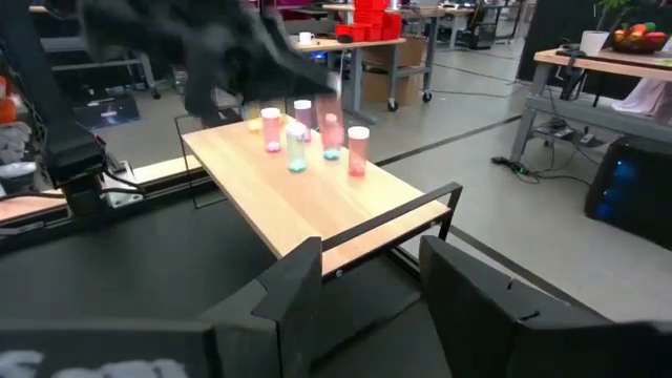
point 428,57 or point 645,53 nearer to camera Point 645,53
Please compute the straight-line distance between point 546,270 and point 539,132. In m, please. 1.32 m
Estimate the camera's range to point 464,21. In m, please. 5.99 m
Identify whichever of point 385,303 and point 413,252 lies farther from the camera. Point 413,252
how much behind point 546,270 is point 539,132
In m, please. 0.89 m
